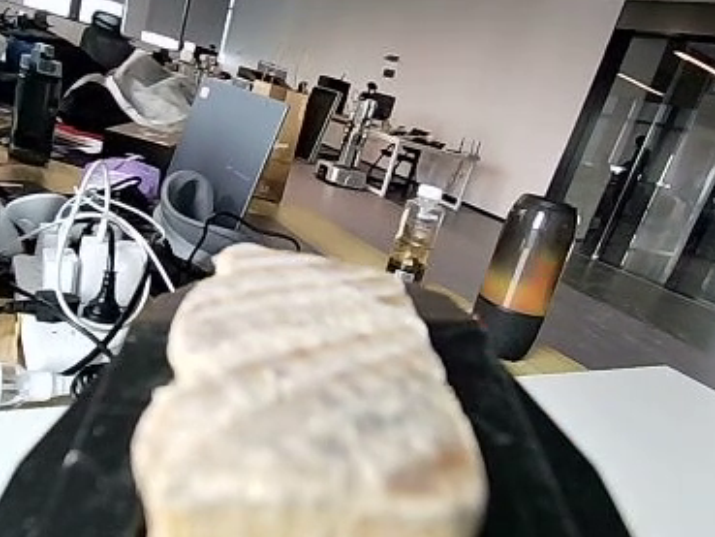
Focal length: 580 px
the spot at pixel column 270, row 132/the spot at pixel column 312, row 425 farther from lens	spot at pixel column 270, row 132
larger camera distance the spot at pixel column 43, row 268 or the spot at pixel column 357, row 456	spot at pixel column 43, row 268
the spot at pixel column 144, row 251 z-depth (cm)	54.4
camera distance difference the spot at pixel column 159, row 140 vs the spot at pixel column 204, row 113 (cm)	23.8
spatial distance the spot at pixel column 357, row 456 to the spot at pixel column 43, row 268 (cm)	54.8
